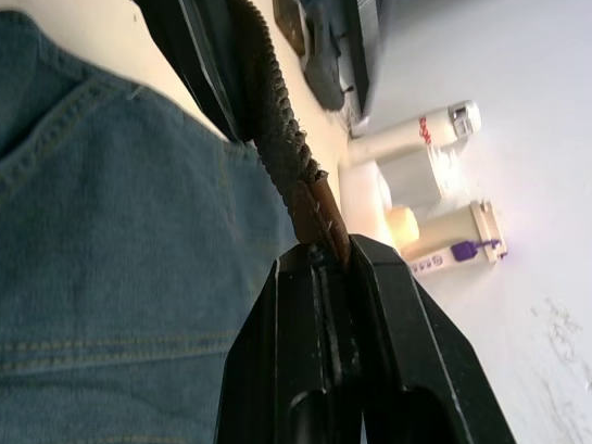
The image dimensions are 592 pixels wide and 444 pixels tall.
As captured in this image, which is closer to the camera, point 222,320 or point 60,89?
point 60,89

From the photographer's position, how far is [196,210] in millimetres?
283

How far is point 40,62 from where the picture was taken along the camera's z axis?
0.650 ft

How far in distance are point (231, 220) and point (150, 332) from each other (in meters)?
0.122

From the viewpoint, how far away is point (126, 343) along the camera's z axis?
20.0 cm

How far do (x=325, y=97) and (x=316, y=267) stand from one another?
0.609 metres

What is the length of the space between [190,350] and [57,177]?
4.46 inches

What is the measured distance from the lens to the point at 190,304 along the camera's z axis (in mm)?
251

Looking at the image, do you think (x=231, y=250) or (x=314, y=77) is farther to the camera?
(x=314, y=77)

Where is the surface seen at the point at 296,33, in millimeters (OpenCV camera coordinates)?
(0, -278, 628)

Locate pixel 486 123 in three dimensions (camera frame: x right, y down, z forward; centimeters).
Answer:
(33.2, -17.3, 73.8)

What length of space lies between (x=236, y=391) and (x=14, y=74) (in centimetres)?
18.3

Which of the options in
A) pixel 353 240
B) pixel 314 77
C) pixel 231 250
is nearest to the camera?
pixel 353 240

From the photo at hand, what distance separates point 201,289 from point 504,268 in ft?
1.698

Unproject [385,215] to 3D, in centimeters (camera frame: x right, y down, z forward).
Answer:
(12.5, -0.9, 59.9)

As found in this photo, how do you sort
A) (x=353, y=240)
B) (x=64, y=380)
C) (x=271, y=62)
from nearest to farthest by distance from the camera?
(x=353, y=240) < (x=271, y=62) < (x=64, y=380)

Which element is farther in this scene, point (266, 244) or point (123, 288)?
point (266, 244)

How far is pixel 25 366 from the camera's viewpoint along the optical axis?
0.155 metres

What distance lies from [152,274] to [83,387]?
69 millimetres

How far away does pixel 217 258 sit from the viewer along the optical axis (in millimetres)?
290

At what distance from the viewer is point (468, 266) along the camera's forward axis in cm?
64.8

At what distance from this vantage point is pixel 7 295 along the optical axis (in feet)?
0.513

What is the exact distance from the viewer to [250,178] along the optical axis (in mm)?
364
